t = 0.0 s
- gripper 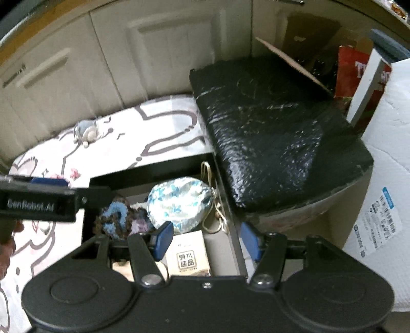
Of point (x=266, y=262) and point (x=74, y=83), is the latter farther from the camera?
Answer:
Yep.
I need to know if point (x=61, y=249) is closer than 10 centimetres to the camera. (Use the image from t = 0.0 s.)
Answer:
Nope.
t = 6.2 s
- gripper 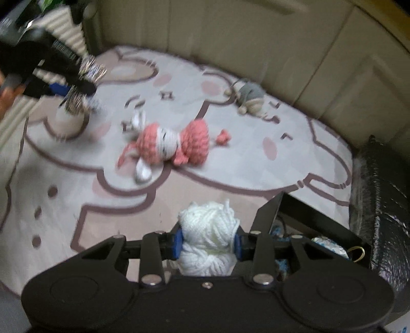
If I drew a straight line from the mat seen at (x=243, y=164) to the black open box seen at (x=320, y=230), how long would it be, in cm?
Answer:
Approx. 16.6 centimetres.
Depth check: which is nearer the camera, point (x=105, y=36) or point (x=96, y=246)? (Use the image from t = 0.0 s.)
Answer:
Point (x=96, y=246).
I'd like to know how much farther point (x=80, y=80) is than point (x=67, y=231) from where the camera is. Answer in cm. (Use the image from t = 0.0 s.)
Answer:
Approx. 8.1 centimetres.
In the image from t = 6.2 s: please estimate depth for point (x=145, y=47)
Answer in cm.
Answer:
Approx. 38.4 centimetres.
